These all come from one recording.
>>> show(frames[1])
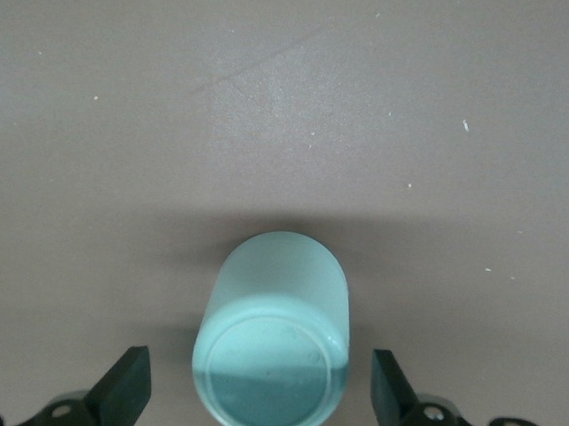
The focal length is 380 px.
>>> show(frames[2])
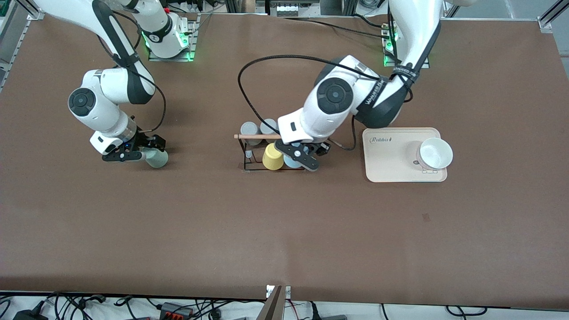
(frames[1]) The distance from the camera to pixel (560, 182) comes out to 20cm.
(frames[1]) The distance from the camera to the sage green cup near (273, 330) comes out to 13cm.
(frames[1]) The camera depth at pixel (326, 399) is 13cm.
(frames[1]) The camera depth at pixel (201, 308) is 21cm.
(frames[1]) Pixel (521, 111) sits 19cm from the camera.
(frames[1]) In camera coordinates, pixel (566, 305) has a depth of 20cm.
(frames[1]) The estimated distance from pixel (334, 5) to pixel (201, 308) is 18cm.
